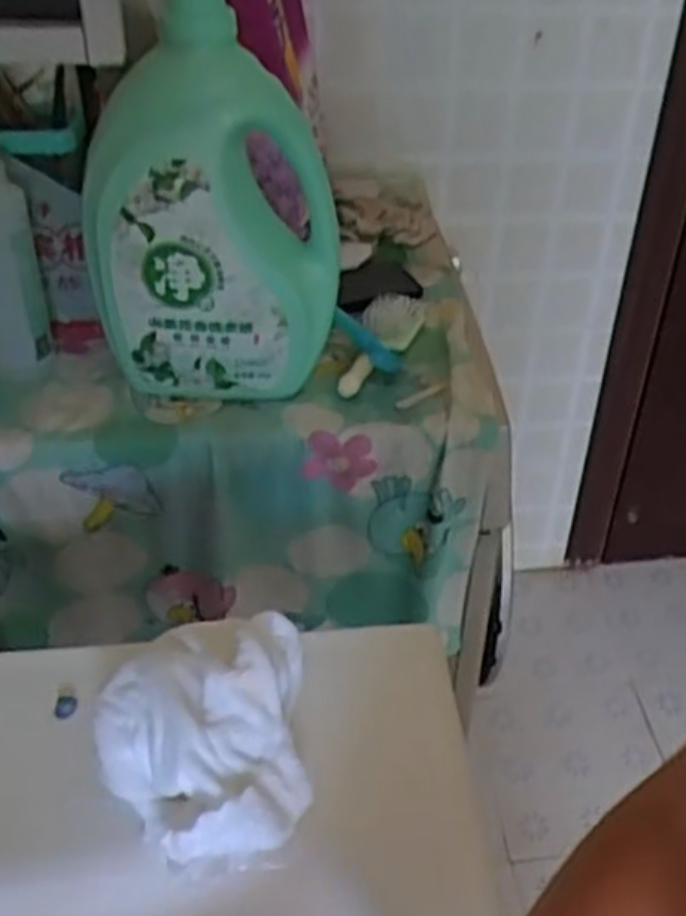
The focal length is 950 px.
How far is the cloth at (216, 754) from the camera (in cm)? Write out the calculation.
Edges: (202, 623), (202, 860)
Real span ≈ 13.8 cm
Span in the image = 860 − 623 = 237 px
Depth = focal length × real span ÷ span in the image = 950 × 13.8 ÷ 237 = 55.3 cm
